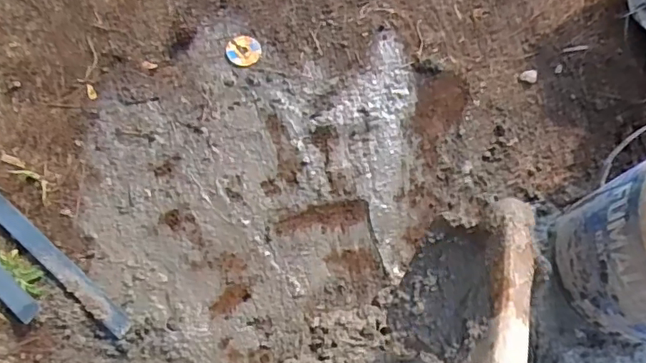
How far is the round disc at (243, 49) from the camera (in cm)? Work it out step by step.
Endpoints: (225, 51), (262, 51)
Physical size ≈ 7.0 cm
Size in the image = 262 − 225 = 37 px
Focal length ≈ 540 px
Distance = focal length × physical size / size in the image = 540 × 7.0 / 37 = 102.2 cm
